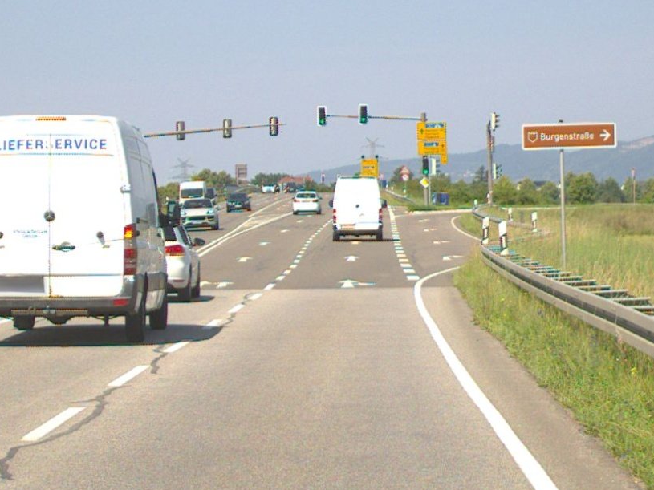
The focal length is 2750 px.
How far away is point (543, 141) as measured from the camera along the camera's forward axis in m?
43.2

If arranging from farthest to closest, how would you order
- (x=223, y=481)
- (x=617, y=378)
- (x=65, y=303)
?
1. (x=65, y=303)
2. (x=617, y=378)
3. (x=223, y=481)

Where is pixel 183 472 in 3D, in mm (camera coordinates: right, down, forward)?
(-834, 1317, 16019)

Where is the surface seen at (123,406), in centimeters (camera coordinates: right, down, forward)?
(-156, 124, 2112)

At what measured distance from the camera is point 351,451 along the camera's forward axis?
17261mm

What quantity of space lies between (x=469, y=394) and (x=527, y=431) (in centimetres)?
345

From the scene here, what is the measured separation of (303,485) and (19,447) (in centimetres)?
312

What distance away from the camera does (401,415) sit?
20.4 m

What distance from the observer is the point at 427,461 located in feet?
54.7

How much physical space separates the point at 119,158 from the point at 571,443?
13339 millimetres

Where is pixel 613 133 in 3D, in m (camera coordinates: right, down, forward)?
(4.55, -1.76, 43.64)

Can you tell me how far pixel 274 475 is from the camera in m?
15.8

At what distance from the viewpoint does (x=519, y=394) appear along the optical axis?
2258 cm

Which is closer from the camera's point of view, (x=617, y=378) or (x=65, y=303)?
(x=617, y=378)

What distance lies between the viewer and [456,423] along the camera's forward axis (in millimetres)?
19569

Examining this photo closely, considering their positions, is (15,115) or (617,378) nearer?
(617,378)

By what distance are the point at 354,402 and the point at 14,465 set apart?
5677 mm

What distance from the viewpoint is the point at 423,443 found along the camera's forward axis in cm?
1803

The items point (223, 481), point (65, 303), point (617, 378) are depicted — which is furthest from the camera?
point (65, 303)

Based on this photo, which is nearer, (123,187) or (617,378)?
(617,378)

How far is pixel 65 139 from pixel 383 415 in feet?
35.9

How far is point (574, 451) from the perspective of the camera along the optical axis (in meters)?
17.3

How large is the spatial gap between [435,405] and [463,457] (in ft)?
14.3
